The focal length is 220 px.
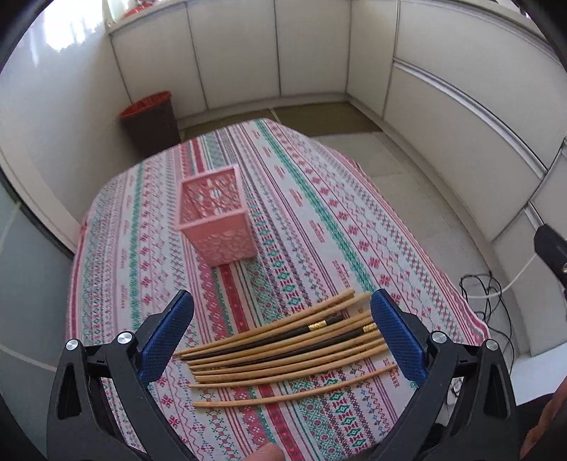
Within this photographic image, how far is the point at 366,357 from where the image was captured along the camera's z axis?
204mm

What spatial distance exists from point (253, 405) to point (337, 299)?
15.9cm

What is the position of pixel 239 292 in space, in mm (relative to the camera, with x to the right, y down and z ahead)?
(-56, 76, 263)

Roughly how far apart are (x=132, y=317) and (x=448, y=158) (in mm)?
957

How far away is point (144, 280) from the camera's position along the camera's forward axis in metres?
0.276

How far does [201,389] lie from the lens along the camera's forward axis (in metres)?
0.192

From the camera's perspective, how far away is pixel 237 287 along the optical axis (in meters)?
0.267

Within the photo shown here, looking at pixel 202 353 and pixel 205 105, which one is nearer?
pixel 202 353

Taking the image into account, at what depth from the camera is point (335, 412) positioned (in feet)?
0.562

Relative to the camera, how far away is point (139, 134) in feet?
2.378

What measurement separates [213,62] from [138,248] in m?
0.967

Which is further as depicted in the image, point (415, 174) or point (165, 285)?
point (415, 174)

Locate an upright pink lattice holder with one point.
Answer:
(216, 220)

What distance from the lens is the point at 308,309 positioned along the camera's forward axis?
0.796ft

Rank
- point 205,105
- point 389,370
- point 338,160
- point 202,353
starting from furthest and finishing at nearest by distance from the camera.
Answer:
point 205,105
point 338,160
point 202,353
point 389,370

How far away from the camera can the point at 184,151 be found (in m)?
0.437

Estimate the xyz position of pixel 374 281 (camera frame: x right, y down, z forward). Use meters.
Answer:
(0.116, 0.064, 0.257)

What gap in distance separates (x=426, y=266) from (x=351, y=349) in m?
0.158
